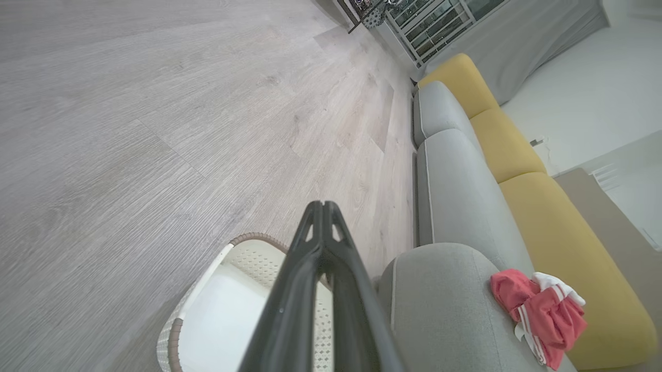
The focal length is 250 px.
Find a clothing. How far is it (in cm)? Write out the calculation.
Pixel: (540, 312)
Endpoints: (514, 331), (567, 285)
Apparent size = √((567 − 514)² + (331 − 285)²) = 70 px
True size ≈ 14.6 cm
Depth = focal length × true size / apparent size = 250 × 14.6 / 70 = 52.1 cm
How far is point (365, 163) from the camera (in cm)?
122.8
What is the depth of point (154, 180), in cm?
49.6
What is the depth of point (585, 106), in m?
2.334
